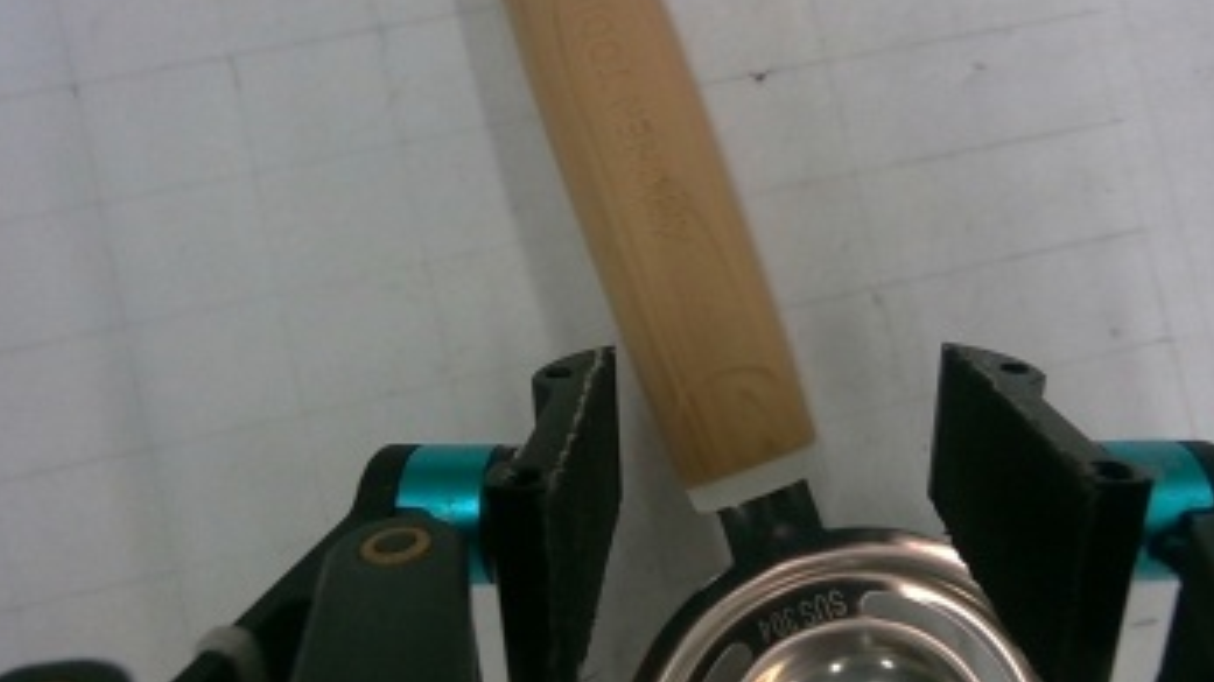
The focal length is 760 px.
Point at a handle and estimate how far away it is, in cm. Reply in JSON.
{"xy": [631, 134], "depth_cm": 10.5}
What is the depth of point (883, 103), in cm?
12.6
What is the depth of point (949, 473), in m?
0.09
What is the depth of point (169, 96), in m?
0.12
